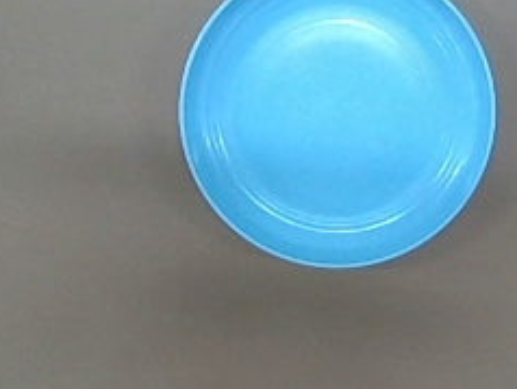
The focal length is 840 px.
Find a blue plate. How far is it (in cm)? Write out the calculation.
Pixel: (337, 94)
Edge pixels: (181, 110), (494, 110)
Span in the image = 494 − 181 = 313 px
Actual span ≈ 19.5 cm
Depth = focal length × actual span / span in the image = 840 × 19.5 / 313 = 52.3 cm
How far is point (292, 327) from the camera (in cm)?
58.2
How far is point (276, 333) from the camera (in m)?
0.583
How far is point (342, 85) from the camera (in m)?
0.538
